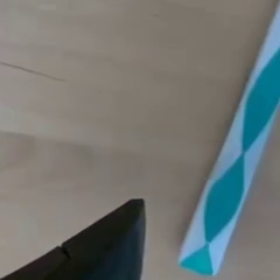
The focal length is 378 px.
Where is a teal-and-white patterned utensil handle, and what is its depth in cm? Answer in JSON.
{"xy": [258, 106], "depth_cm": 11.3}
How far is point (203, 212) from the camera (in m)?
0.129
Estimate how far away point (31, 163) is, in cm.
12.3
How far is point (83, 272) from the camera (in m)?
0.063
